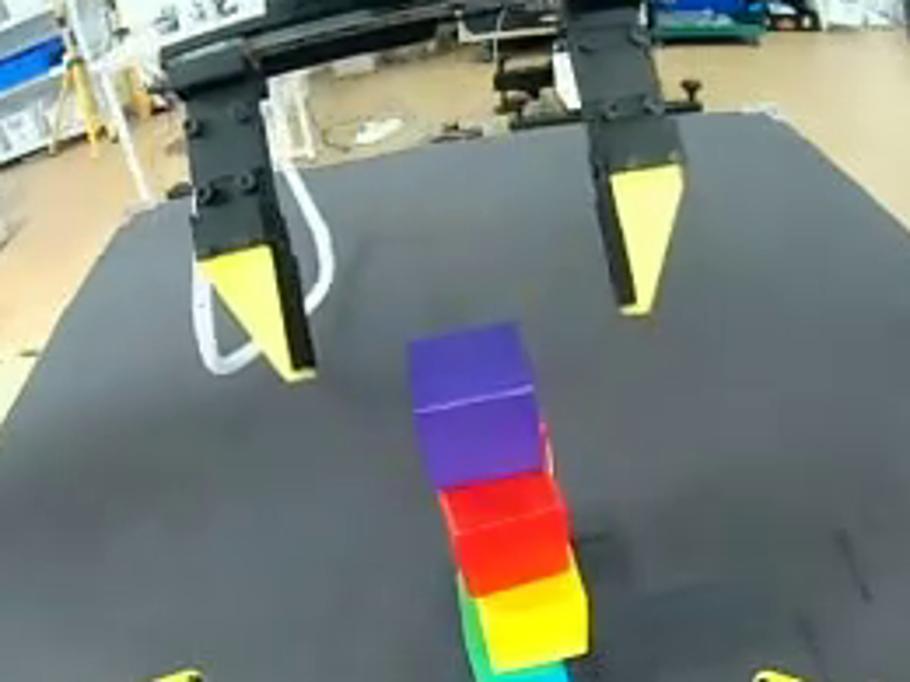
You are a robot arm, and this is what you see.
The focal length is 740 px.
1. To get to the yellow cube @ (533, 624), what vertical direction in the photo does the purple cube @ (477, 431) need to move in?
down
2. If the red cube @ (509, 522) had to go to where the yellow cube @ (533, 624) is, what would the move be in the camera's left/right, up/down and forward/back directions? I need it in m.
0.007 right / 0.031 down / 0.016 forward
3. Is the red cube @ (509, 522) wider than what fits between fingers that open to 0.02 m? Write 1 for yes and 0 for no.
1
